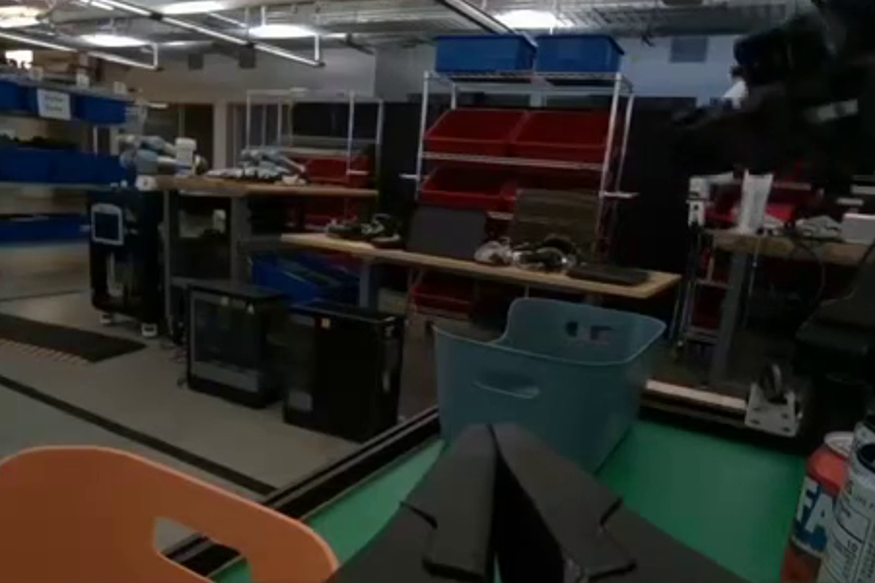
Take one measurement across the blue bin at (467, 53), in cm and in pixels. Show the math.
True size ≈ 54.4 cm
Edges: (436, 54), (533, 54)
Apparent size = 533 − 436 = 97 px
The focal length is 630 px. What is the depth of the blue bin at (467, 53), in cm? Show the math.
Depth = focal length × true size / apparent size = 630 × 54.4 / 97 = 353.3 cm
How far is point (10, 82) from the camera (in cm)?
421.1
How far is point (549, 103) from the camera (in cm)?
358.6
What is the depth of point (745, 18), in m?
4.148
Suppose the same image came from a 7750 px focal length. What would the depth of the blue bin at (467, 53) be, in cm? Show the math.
Depth = focal length × true size / apparent size = 7750 × 54.4 / 97 = 4346.4 cm
